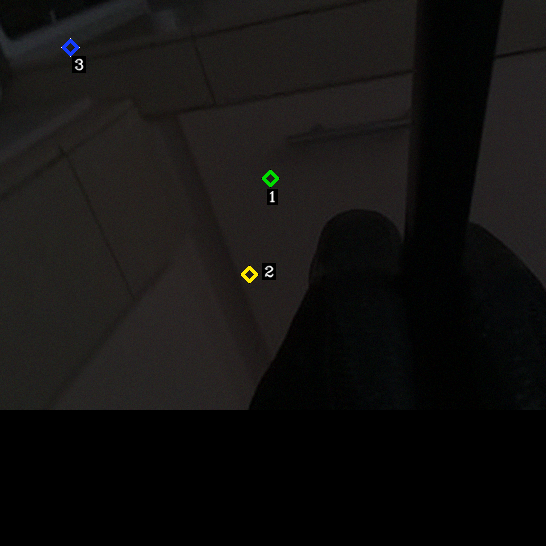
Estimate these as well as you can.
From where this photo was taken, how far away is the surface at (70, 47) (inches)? 28.8 in
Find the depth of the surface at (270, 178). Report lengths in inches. 27.2 in
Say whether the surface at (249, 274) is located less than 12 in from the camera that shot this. Nope
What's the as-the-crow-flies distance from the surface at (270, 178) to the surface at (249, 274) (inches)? 5.0 in
